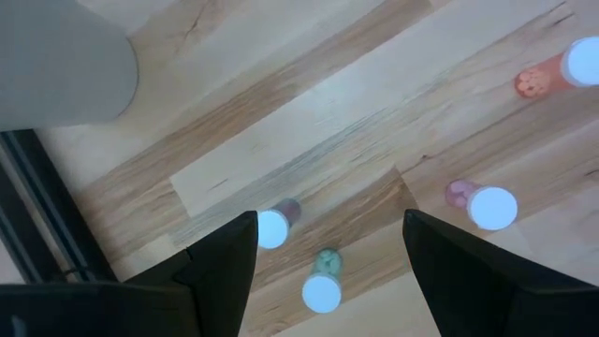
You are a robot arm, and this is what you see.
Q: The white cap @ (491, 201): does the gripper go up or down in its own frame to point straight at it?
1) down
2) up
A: 1) down
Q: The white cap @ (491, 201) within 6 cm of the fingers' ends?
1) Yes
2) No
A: 2) No
